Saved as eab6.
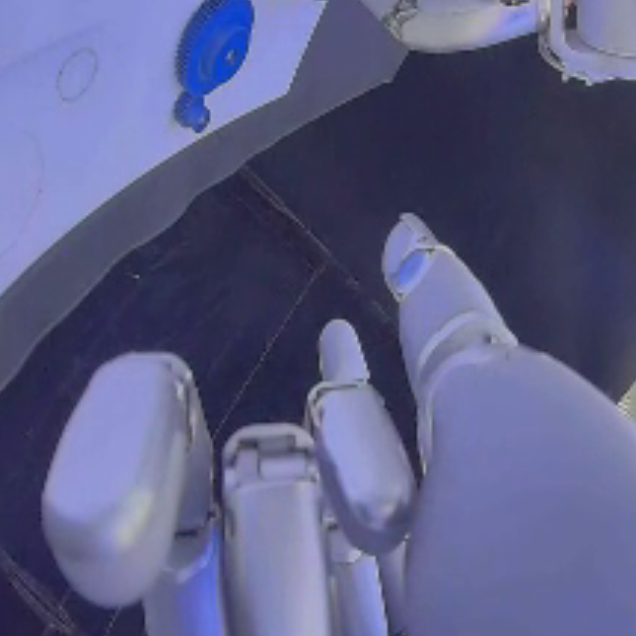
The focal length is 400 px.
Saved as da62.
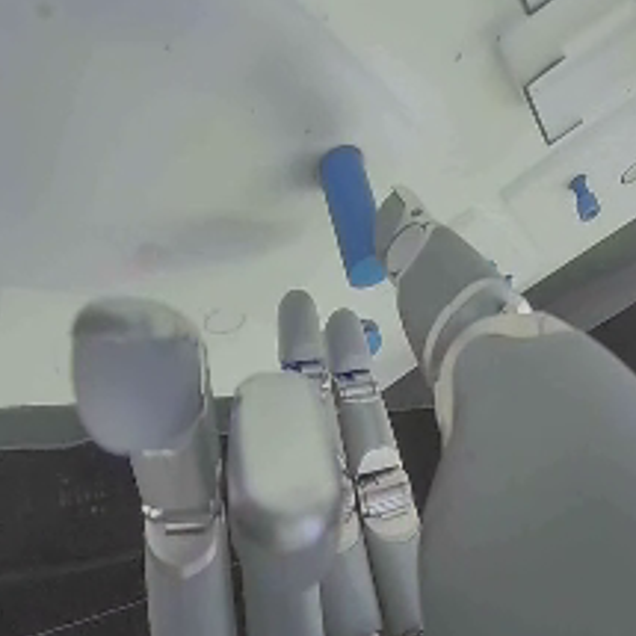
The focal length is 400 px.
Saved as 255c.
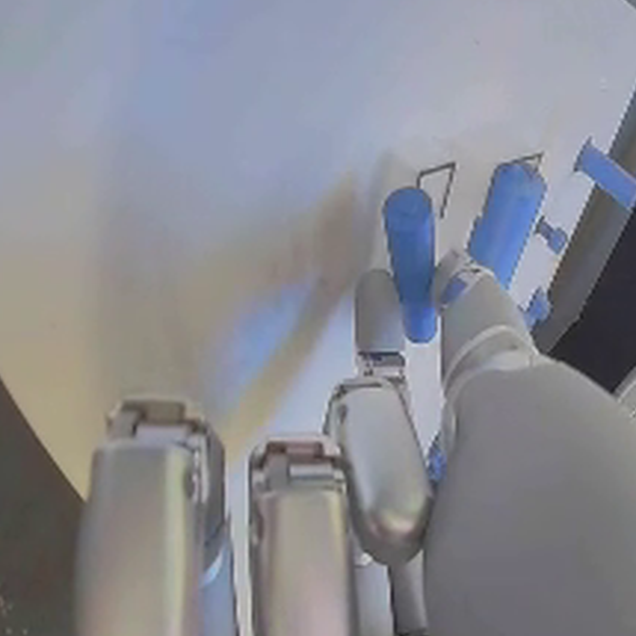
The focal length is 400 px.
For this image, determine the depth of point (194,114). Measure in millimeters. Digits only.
81
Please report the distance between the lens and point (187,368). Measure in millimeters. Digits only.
112
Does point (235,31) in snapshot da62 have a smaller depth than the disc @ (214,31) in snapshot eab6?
yes
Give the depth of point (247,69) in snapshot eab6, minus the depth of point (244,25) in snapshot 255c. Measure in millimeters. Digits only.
254
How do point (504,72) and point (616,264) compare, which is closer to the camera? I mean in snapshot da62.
point (504,72)
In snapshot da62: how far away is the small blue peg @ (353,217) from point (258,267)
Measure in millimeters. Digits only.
75
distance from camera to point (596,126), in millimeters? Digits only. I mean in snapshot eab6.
855
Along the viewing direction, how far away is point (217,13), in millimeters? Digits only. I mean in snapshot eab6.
235
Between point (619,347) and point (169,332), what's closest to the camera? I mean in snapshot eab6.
point (169,332)
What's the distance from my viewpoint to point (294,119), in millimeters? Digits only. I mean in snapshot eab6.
508
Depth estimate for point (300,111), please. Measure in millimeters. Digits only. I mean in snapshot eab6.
507
